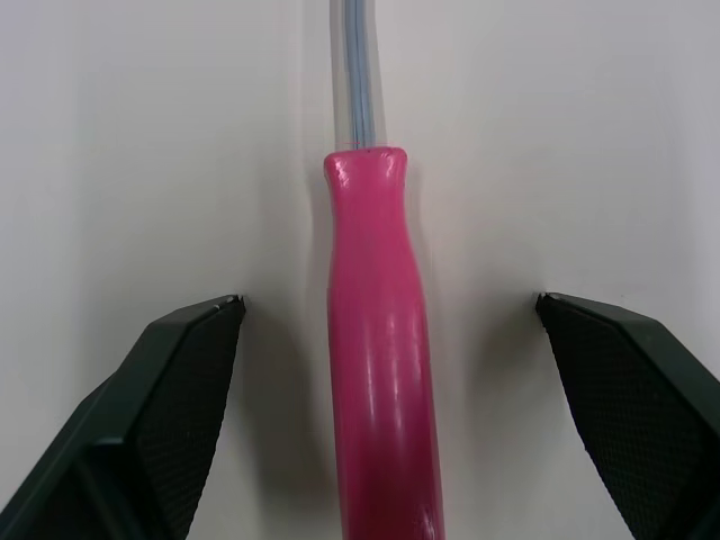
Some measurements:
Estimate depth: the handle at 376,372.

Roughly 3.2 in.

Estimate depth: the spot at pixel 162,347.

Roughly 2.7 in.

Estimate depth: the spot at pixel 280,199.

Roughly 4.1 in.

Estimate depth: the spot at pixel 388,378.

Roughly 3.2 in.

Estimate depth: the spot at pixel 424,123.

Roughly 4.1 in.

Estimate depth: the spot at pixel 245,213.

Roughly 4.1 in.

